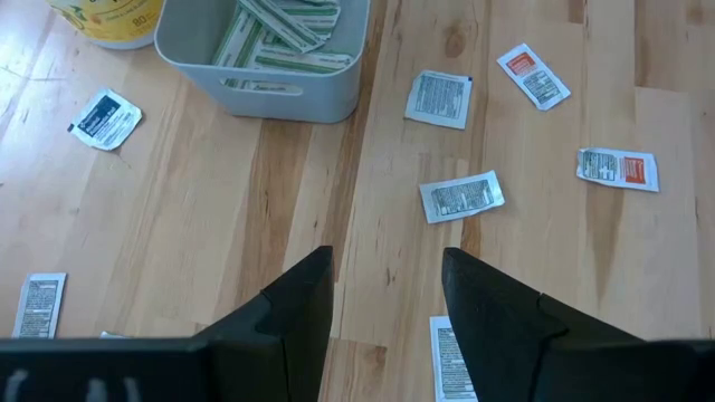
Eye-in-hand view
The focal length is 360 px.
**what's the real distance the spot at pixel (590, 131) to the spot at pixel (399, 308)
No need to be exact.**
about 21 cm

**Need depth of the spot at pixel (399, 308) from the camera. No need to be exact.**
about 27 cm

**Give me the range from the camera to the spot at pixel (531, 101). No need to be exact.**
about 30 cm

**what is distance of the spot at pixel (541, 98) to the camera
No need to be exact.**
about 30 cm

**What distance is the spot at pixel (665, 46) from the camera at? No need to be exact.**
about 31 cm

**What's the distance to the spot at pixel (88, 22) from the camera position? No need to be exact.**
about 29 cm

